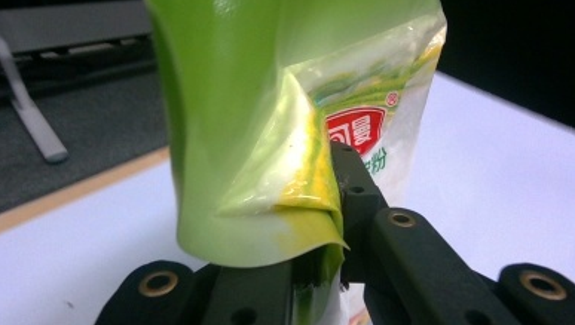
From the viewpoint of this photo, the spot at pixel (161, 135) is 133 cm away.
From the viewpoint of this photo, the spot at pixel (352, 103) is 9 cm away.
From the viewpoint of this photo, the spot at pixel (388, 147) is 13 cm away.
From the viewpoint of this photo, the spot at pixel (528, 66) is 87 cm away.
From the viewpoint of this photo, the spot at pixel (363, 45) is 8 cm away.
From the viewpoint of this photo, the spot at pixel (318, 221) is 7 cm away.
